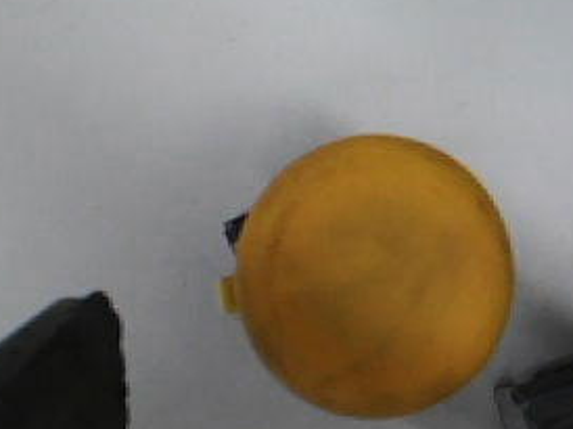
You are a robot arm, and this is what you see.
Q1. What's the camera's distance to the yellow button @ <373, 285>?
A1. 13.8 cm

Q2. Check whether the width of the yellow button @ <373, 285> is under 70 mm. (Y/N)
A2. Y

